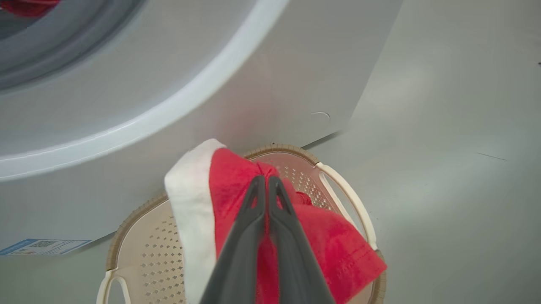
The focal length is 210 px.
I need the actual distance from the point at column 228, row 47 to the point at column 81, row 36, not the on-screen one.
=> A string stretched from the point at column 228, row 47 to the point at column 81, row 36 would measure 0.106m.
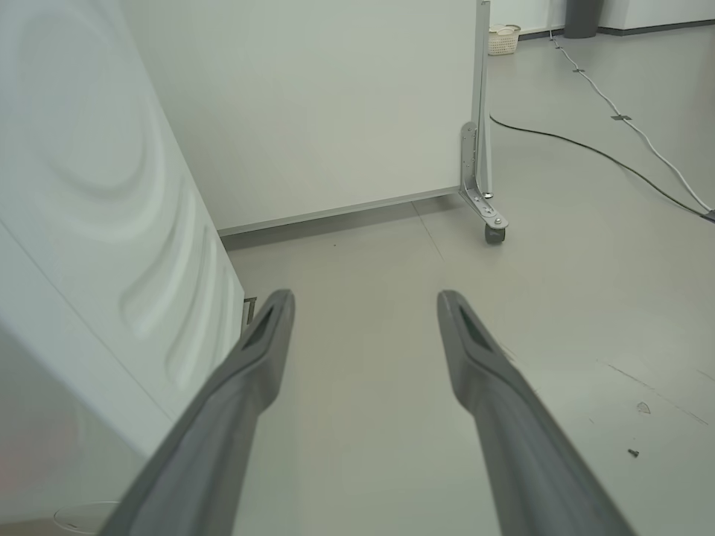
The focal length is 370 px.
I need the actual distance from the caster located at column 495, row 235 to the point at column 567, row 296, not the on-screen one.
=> A string stretched from the caster located at column 495, row 235 to the point at column 567, row 296 would measure 0.209m.
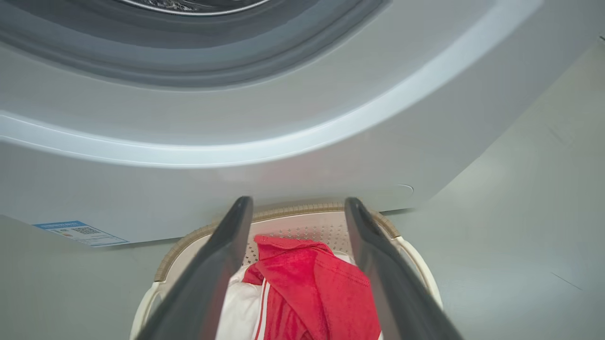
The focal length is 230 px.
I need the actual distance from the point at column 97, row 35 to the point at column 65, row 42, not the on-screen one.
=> A string stretched from the point at column 97, row 35 to the point at column 65, row 42 would measure 0.024m.
